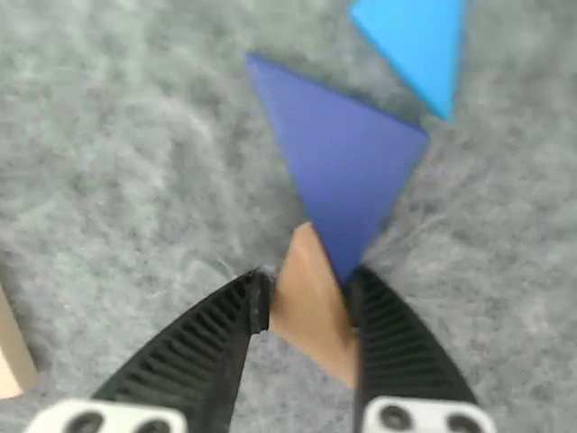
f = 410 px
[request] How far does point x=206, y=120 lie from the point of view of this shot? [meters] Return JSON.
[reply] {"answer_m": 0.10}
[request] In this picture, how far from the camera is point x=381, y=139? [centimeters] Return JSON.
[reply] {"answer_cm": 10}
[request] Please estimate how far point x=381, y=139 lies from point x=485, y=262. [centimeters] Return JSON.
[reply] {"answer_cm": 5}
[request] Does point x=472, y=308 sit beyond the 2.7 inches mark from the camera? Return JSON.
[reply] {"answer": true}
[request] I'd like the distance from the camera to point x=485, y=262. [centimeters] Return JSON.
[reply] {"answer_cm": 12}
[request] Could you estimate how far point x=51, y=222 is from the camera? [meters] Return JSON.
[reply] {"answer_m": 0.11}
